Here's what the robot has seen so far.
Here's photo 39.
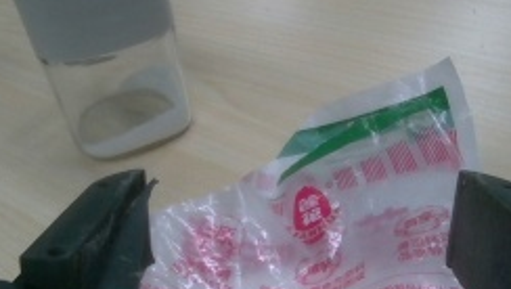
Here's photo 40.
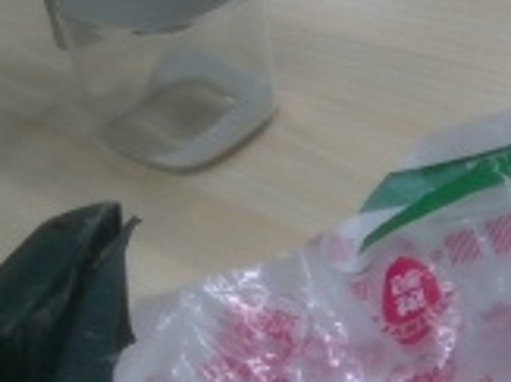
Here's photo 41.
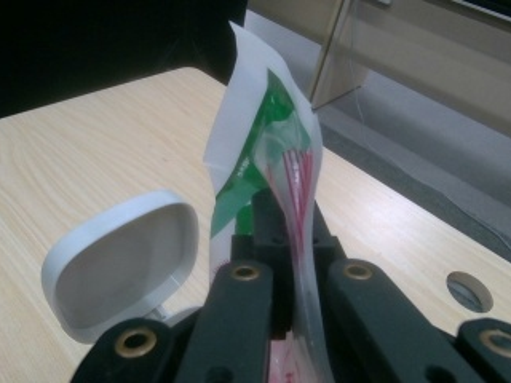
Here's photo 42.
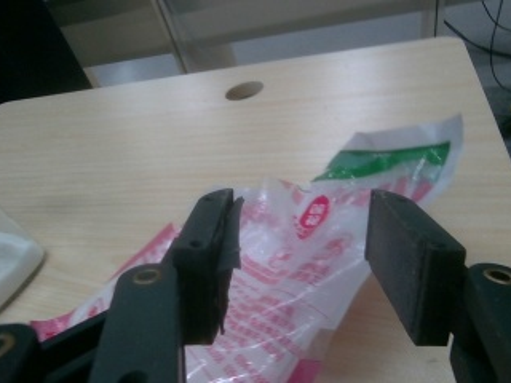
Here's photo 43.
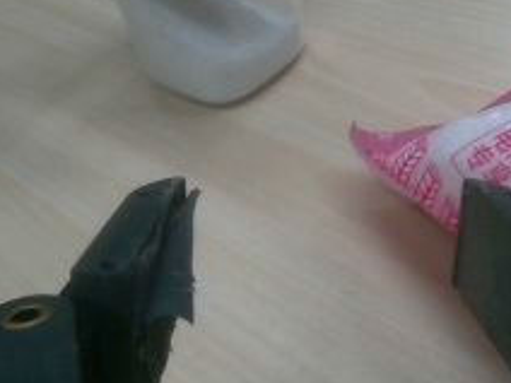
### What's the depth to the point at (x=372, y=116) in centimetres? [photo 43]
Approximately 22.9 centimetres

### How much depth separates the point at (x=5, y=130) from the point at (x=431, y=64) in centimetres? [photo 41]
Approximately 100.2 centimetres

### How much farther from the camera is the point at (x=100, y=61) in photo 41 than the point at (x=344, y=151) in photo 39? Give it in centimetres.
65.7 centimetres

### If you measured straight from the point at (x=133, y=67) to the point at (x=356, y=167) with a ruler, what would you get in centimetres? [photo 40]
Approximately 9.8 centimetres

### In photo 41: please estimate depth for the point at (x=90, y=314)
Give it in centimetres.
Approximately 16.0 centimetres

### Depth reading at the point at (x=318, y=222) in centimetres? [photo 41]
Approximately 9.1 centimetres

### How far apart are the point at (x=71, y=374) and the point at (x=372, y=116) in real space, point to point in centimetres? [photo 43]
Approximately 20.1 centimetres

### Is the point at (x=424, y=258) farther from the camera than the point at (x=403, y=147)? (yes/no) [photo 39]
No

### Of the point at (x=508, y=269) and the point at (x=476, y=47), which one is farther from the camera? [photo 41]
The point at (x=476, y=47)

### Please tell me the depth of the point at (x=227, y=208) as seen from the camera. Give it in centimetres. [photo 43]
Approximately 20.8 centimetres

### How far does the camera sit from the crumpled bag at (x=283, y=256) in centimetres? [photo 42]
Approximately 18.0 centimetres

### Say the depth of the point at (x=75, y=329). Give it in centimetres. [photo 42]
Approximately 6.5 centimetres

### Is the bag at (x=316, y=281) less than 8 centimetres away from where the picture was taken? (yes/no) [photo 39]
No

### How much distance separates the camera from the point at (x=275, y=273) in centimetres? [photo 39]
Approximately 18.3 centimetres

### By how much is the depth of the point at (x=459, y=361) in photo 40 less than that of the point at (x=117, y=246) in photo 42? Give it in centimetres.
9.8 centimetres

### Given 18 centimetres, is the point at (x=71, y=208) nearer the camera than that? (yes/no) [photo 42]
No

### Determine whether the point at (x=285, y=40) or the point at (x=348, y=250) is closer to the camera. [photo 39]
The point at (x=348, y=250)

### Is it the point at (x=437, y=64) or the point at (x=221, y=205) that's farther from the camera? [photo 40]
The point at (x=437, y=64)

